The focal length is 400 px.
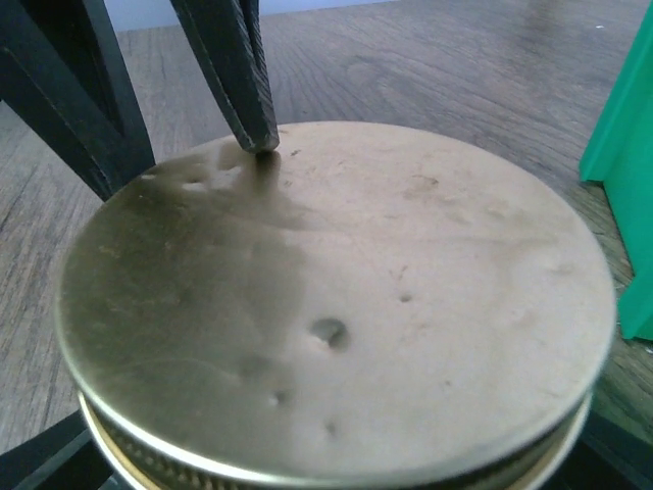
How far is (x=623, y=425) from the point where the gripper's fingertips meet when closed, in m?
0.078

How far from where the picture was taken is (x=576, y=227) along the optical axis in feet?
0.221

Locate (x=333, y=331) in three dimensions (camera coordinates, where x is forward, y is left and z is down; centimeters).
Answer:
(5.1, -0.1, 1.1)

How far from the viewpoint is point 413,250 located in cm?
6.2

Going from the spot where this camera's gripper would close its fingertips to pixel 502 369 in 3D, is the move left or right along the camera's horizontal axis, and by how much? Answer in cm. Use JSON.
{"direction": "right", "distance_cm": 2.1}

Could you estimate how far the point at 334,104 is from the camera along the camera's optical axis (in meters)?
0.268

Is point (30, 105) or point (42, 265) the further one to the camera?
point (42, 265)

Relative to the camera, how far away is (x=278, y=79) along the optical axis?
31.0 cm

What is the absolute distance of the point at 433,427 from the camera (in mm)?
45

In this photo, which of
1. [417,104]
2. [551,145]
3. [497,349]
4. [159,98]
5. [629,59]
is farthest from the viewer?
[159,98]

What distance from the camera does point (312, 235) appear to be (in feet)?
0.212

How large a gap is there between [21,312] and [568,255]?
0.547 ft

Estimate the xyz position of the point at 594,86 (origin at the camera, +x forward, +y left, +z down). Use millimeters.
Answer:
(277, -190, -112)

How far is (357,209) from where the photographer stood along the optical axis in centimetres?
6.9

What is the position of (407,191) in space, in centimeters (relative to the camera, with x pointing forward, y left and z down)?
(7.4, -1.5, -1.0)

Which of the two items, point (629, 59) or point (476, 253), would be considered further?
point (629, 59)

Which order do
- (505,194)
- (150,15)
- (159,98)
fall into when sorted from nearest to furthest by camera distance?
(505,194) < (159,98) < (150,15)

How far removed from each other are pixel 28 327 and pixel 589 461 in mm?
160

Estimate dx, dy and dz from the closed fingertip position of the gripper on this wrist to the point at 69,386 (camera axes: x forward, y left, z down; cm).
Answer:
(2.2, 7.7, 0.8)

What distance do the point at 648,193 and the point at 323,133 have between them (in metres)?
0.123

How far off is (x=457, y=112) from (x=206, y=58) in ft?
0.717

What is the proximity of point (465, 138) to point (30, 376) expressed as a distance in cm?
22.4

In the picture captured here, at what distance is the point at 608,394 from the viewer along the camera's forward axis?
0.109m

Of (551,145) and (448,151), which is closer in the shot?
(448,151)

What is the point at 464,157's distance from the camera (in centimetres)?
8.3

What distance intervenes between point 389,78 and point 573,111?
129mm

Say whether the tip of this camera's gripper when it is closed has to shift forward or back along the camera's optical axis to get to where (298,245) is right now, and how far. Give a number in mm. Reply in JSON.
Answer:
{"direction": "back", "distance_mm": 32}
